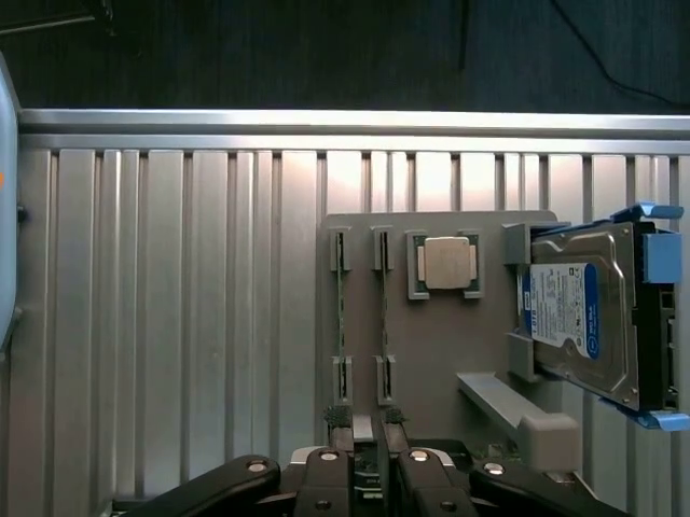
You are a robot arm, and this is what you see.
Prompt: Measure the straight-line distance from the slatted metal table at column 161, row 322 to the upright hard drive at column 577, row 313.
Response: 32.9 cm

Prompt: how far away is the point at column 472, row 70 from the square silver CPU at column 447, row 263
Response: 110.1 cm

Prompt: In this image, is the slatted metal table at column 161, row 322 over 21 cm away from the camera? Reply YES or NO.
Response: YES

Prompt: The upright hard drive at column 577, row 313 and the square silver CPU at column 447, row 263: which one is nearer to the camera?
Response: the upright hard drive

Prompt: Tell me the distance between the point at column 549, row 458 and the point at column 320, row 249.
Response: 23.0 cm

